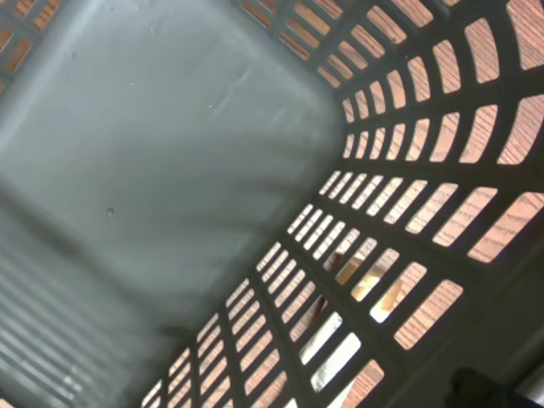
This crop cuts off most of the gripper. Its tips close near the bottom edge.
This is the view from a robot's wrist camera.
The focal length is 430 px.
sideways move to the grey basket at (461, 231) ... 9 cm right
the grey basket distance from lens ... 15 cm
